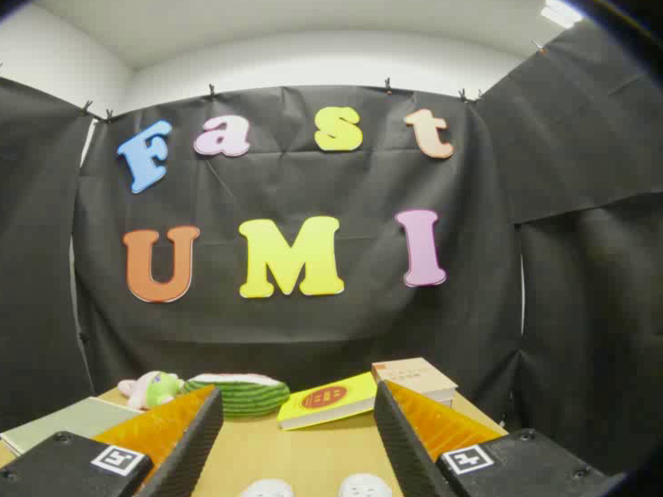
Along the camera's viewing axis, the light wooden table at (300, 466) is 42 cm out.
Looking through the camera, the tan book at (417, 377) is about 67 cm away.
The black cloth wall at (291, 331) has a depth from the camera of 96 cm.
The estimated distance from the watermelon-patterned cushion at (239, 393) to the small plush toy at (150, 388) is 27 cm.
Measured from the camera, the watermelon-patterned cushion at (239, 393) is 63 cm away.
